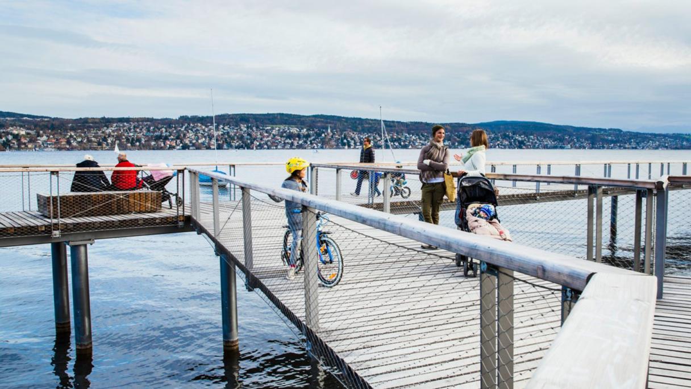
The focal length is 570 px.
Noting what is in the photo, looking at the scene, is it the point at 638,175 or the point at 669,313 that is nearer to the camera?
the point at 669,313

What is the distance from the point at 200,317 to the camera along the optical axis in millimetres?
14461

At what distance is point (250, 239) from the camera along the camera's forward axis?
21.0 ft

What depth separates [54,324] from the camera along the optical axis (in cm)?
1381

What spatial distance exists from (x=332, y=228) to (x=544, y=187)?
1262 centimetres

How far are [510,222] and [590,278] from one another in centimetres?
2842

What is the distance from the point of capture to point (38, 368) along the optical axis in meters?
11.0

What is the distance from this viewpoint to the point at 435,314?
4.76 metres

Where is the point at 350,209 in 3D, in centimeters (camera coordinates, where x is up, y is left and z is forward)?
(-9, -3, 326)

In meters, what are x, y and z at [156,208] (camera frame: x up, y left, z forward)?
(-0.29, 3.97, 12.03)

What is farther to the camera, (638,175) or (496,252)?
(638,175)

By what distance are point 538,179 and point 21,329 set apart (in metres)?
12.5

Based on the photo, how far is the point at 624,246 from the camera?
2355cm

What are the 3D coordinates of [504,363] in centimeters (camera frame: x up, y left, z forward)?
(-62, -58, 210)

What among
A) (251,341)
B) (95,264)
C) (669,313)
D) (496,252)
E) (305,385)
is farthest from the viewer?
(95,264)

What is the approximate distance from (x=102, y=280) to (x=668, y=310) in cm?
1830

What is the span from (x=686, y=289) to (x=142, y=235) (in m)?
9.01

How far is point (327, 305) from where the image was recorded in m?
5.12

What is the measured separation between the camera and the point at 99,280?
1952cm

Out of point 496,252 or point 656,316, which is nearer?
point 496,252

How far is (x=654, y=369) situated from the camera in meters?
3.73

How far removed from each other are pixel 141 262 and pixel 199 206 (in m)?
14.9

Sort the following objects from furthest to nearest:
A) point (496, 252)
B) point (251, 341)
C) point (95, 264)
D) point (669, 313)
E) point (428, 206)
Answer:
point (95, 264)
point (251, 341)
point (428, 206)
point (669, 313)
point (496, 252)
